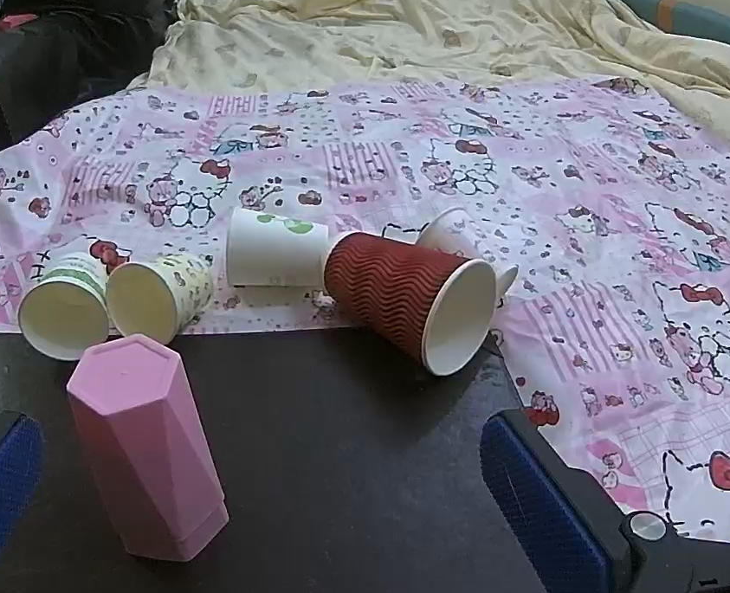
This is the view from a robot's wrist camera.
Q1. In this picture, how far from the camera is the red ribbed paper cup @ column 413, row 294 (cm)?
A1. 35.7

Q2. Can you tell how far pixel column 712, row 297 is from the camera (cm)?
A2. 43.3

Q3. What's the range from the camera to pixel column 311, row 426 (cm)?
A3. 34.7

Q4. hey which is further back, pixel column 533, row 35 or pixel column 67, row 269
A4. pixel column 533, row 35

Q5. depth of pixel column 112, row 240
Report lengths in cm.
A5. 50.5

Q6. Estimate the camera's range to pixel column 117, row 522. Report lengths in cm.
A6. 23.8

